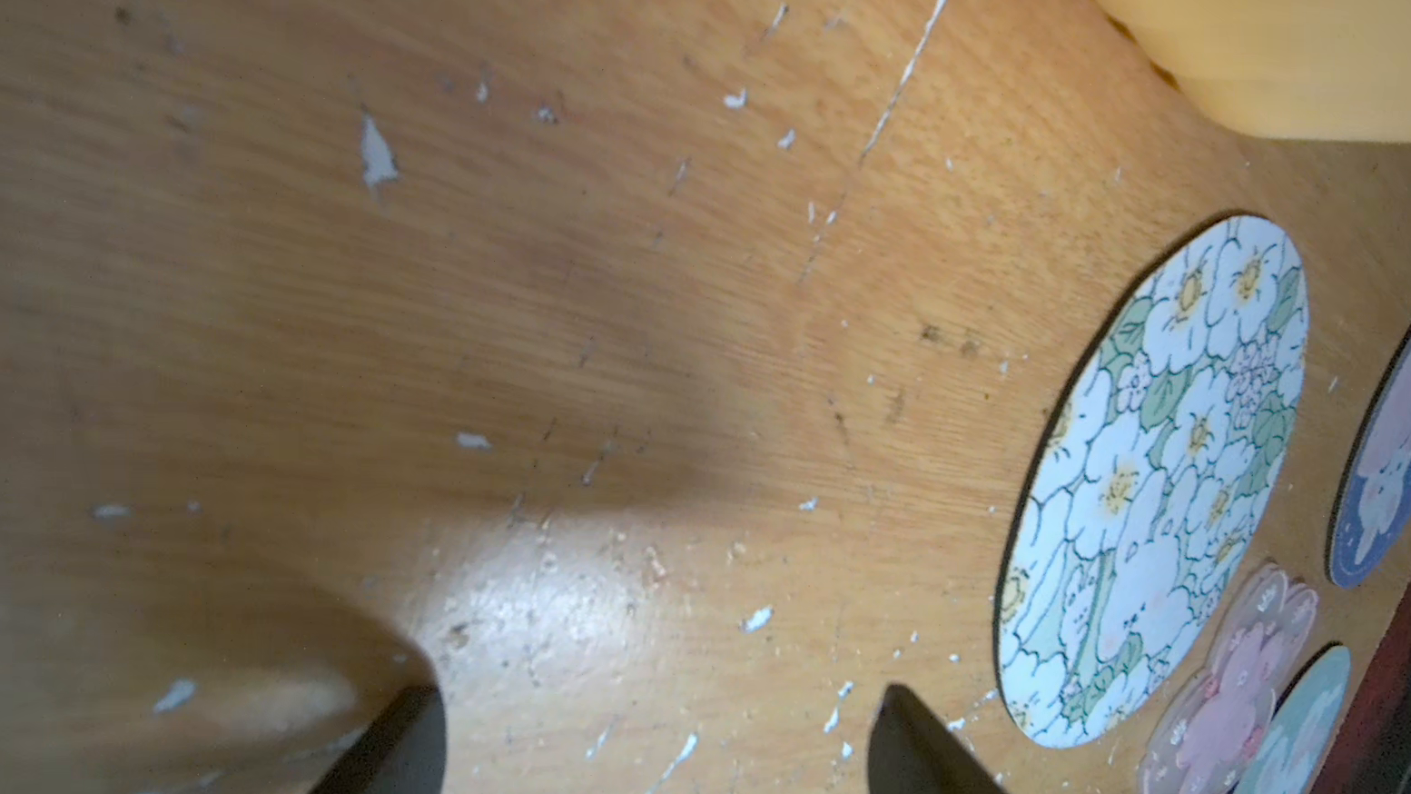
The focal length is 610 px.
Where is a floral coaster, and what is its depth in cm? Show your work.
Location: (1164, 450)
Edge pixels: (1046, 745), (1257, 218)
Apparent span = sqrt((1257 - 1046)^2 + (745 - 218)^2) = 568 px
True span ≈ 17.8 cm
Depth = focal length * true span / apparent span = 610 * 17.8 / 568 = 19.1 cm
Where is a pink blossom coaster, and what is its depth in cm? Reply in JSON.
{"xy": [1213, 726], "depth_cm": 30.7}
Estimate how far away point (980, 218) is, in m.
0.131
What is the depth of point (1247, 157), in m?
0.181
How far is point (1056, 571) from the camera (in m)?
0.188
